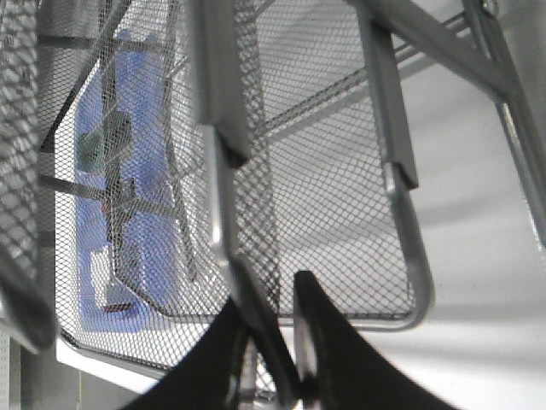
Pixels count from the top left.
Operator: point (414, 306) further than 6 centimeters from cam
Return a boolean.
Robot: True
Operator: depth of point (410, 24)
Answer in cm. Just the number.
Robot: 12.4
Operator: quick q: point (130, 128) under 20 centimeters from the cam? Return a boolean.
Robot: False
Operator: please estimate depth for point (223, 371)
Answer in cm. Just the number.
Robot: 7.1
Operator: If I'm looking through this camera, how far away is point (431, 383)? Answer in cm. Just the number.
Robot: 19.4
